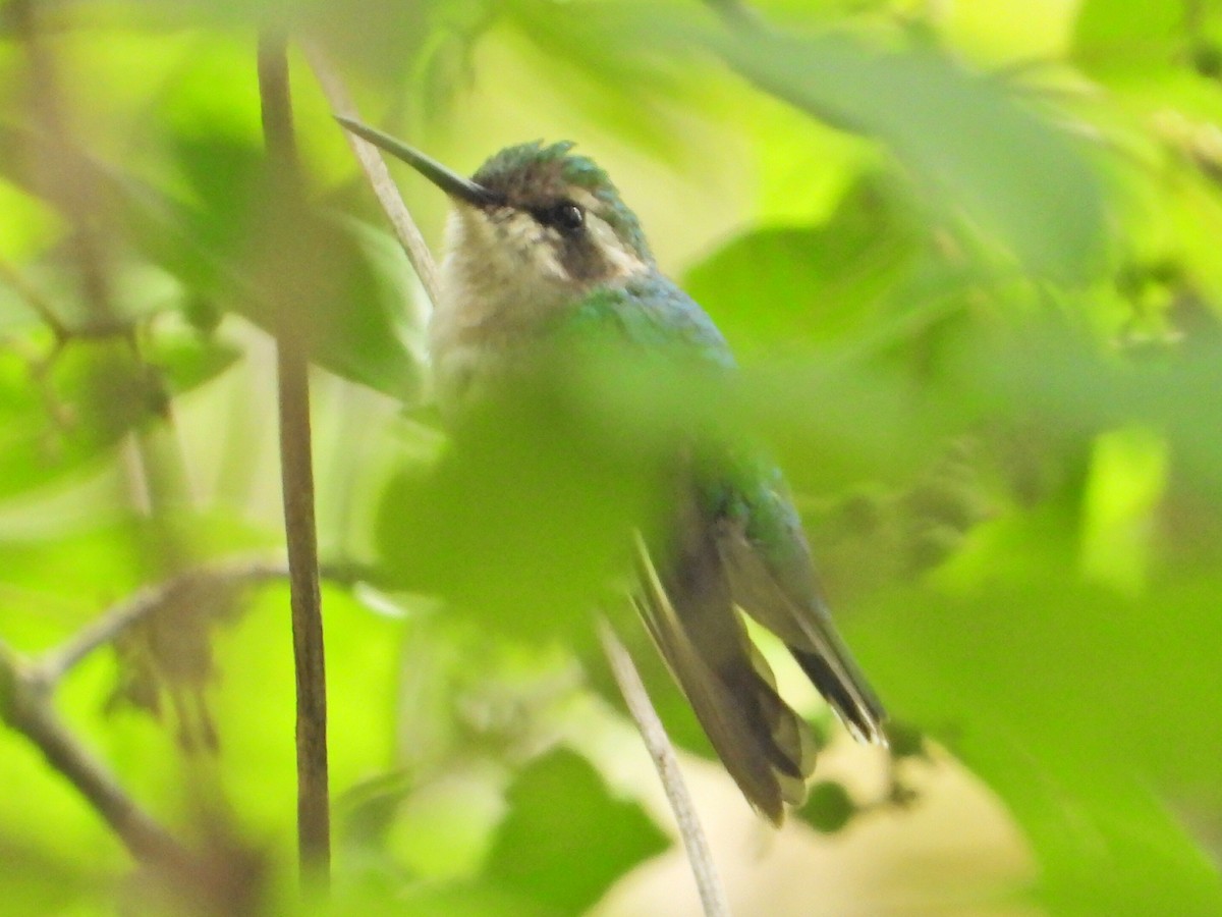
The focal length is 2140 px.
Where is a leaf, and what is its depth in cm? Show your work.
Position in the image: (945, 140)
Edge pixels: (714, 37), (1102, 231)
Span in the image = √((1102 − 714)² + (231 − 37)²) = 434 px
Physical span ≈ 3.6 cm
Distance from the camera = focal length × physical span / span in the image = 2140 × 3.6 / 434 = 17.8 cm
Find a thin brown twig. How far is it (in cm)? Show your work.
Position in the image: (300, 494)
Edge pixels: (270, 30), (319, 885)
Span in the image = √((319 − 270)² + (885 − 30)²) = 856 px
Physical span ≈ 9.0 cm
Distance from the camera = focal length × physical span / span in the image = 2140 × 9.0 / 856 = 22.5 cm
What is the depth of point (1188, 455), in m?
0.172
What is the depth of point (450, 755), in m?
0.214
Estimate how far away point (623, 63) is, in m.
0.181
